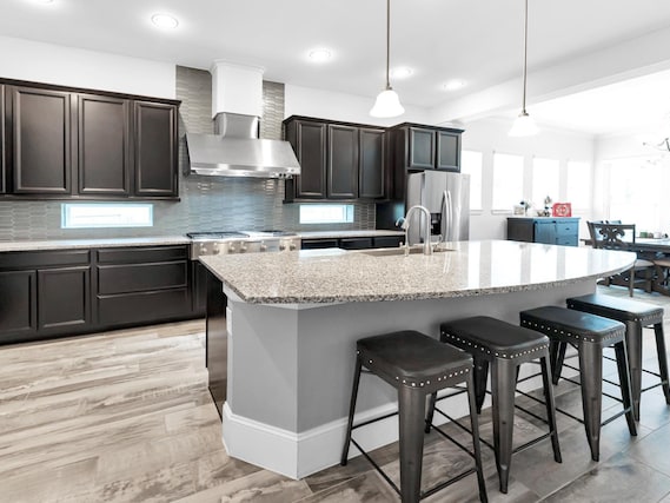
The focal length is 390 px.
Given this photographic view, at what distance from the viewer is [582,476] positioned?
178 cm

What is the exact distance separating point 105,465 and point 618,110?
826cm

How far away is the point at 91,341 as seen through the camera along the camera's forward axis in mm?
3456

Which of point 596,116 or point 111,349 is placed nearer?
point 111,349

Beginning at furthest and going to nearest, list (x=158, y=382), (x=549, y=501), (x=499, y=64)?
(x=499, y=64) > (x=158, y=382) > (x=549, y=501)

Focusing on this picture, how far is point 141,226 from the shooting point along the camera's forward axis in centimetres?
427

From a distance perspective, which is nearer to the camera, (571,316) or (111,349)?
(571,316)

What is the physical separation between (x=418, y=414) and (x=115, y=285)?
3.25m

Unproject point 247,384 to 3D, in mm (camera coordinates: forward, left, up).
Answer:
(1807, 406, -616)

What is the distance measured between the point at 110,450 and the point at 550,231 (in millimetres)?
7338

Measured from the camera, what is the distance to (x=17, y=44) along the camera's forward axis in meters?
3.63

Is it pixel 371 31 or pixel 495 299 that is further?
pixel 371 31

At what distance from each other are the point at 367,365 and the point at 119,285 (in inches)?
116

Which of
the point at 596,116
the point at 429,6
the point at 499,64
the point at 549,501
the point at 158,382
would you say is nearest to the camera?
the point at 549,501

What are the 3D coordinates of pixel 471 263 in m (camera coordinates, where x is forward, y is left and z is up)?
(2.22, -0.76, -0.07)

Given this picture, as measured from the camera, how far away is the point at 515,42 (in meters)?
3.88

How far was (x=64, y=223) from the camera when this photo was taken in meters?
3.93

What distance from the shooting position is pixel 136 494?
159 cm

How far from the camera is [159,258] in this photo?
3805mm

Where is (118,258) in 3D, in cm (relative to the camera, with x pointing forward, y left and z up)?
(363, 204, -7)

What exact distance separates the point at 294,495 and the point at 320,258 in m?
1.23

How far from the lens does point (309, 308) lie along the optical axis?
66.7 inches

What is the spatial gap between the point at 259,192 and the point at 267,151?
65 cm
